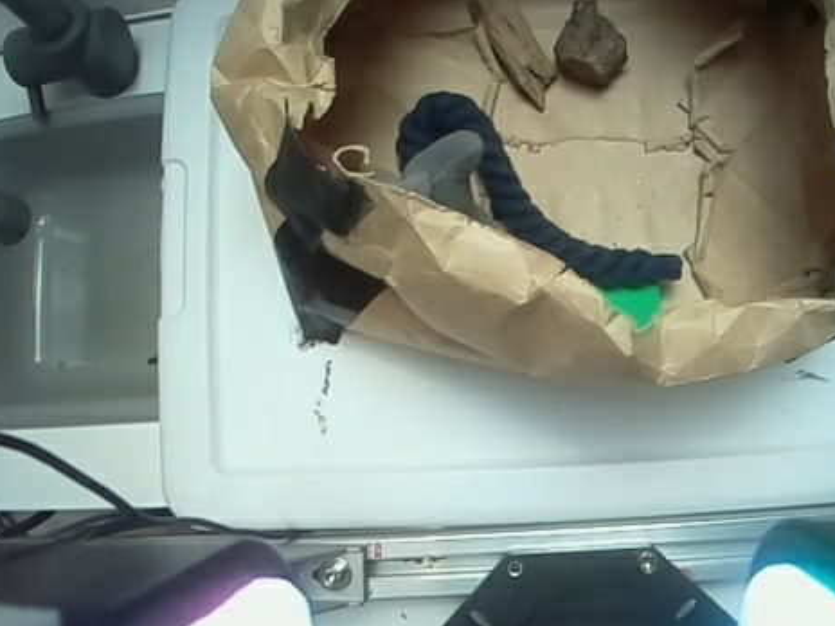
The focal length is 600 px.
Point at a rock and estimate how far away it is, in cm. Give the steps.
Position in the image: (591, 45)
Edge pixels: (561, 29), (627, 59)
Apparent size = √((627 - 561)² + (59 - 29)²) = 72 px
Actual size ≈ 3.5 cm
Distance from the camera = focal length · actual size / apparent size = 600 · 3.5 / 72 = 29.2 cm
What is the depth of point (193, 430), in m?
0.291
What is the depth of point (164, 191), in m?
0.300
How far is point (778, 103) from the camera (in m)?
0.296
